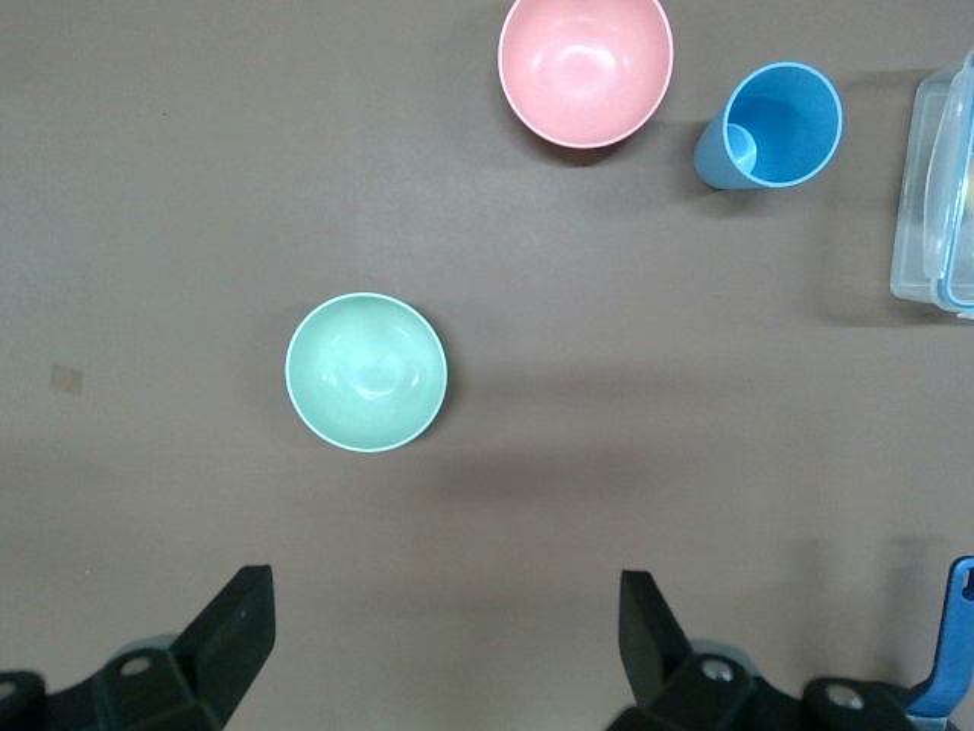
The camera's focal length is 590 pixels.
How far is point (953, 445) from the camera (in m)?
0.547
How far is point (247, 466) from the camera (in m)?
0.560
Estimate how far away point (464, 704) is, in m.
0.594
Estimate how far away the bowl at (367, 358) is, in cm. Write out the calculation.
True size ≈ 13.8 cm
Edges: (308, 315), (424, 430)
Size in pixels = sqrt((424 - 308)^2 + (430 - 315)^2) = 163 px
Distance = focal length * true size / size in pixels = 590 * 13.8 / 163 = 50.0 cm
